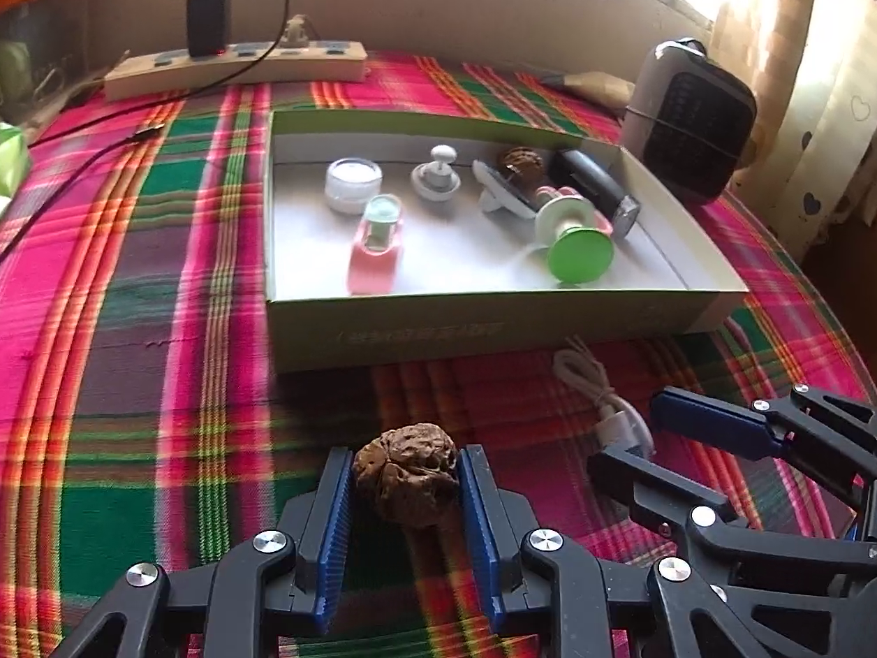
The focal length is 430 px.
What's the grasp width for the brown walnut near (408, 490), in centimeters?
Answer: 2.6
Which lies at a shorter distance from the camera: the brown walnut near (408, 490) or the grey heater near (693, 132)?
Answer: brown walnut
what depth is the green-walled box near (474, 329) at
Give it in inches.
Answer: 5.7
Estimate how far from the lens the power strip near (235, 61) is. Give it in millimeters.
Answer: 295
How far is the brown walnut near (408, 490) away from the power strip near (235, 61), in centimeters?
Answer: 37.8
